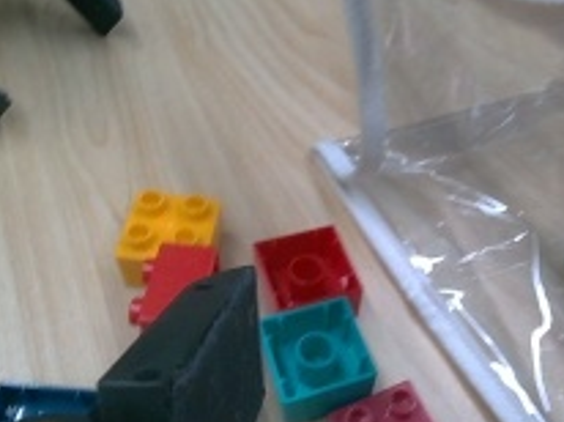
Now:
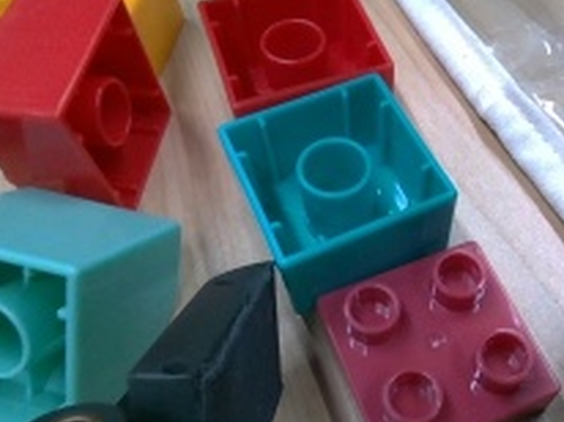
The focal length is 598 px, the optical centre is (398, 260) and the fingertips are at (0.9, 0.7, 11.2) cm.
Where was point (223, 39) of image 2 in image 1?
[268, 268]
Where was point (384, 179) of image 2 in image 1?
[342, 359]
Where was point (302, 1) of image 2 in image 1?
[311, 244]
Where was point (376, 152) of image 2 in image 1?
[339, 342]
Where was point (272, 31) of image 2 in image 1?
[294, 263]
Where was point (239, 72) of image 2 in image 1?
[277, 289]
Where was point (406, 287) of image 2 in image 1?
[375, 407]
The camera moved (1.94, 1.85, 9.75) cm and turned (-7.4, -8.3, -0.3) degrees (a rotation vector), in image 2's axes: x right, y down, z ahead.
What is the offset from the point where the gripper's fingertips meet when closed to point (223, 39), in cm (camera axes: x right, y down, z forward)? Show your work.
Match in image 1: (268, 268)
Lens distortion: small
With the camera's turn undone = (268, 268) rotated by (7.4, 8.3, 0.3) degrees = (356, 191)
Parallax in y = 191 − 39 = 152 px
Pixels from centre = 191 − 260 = -69 px
Depth = (focal length × move down − pixels from centre × move ahead) ÷ parallax = (598 × 1.85 − (-69) × 9.75) ÷ 152 = (1106.3 − (-672.75)) ÷ 152 = 1779.05 ÷ 152 = 11.7 cm
Right of the camera = (x − centre x) × depth ÷ focal length = (223 − 398) × 11.7 ÷ 598 = -3.4 cm
Down from the camera = (y − centre y) × depth ÷ focal length = (39 − 260) × 11.7 ÷ 598 = -4.3 cm
Offset = (right, down, depth) − fingertips = (-3.4, -4.3, 11.7) − (0.9, 0.7, 11.2) = (-4.3, -5.0, 0.5) cm
Would closing now pinch that exact spot? no
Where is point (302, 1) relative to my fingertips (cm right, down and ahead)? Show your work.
Match in image 1: (311, 244)
Lens distortion: small
With the camera's turn undone = (311, 244) rotated by (7.4, 8.3, 0.3) degrees = (398, 166)
Parallax in y = 166 − 1 = 165 px
Pixels from centre = 166 − 260 = -94 px
Depth = (focal length × move down − pixels from centre × move ahead) ÷ parallax = (598 × 1.85 − (-94) × 9.75) ÷ 165 = (1106.3 − (-916.5)) ÷ 165 = 2022.8 ÷ 165 = 12.3 cm
Right of the camera = (x − centre x) × depth ÷ focal length = (302 − 398) × 12.3 ÷ 598 = -2.0 cm
Down from the camera = (y − centre y) × depth ÷ focal length = (1 − 260) × 12.3 ÷ 598 = -5.3 cm
Offset = (right, down, depth) − fingertips = (-2.0, -5.3, 12.3) − (0.9, 0.7, 11.2) = (-2.9, -6.0, 1.1) cm
Would closing now pinch that exact spot? no
